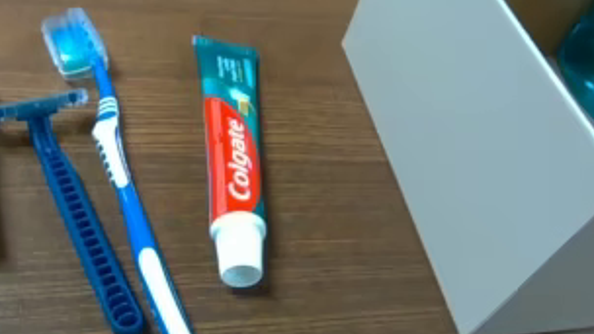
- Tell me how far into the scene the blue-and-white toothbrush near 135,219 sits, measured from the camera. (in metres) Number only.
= 0.243
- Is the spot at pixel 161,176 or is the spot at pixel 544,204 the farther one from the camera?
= spot at pixel 161,176
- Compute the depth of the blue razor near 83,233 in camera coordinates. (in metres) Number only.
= 0.235
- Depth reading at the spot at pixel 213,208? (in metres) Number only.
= 0.249
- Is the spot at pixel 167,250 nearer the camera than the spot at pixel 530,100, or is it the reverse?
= spot at pixel 530,100
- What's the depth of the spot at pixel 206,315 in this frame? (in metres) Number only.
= 0.235
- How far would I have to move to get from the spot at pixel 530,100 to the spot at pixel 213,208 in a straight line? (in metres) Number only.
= 0.122
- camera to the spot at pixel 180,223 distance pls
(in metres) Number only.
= 0.258
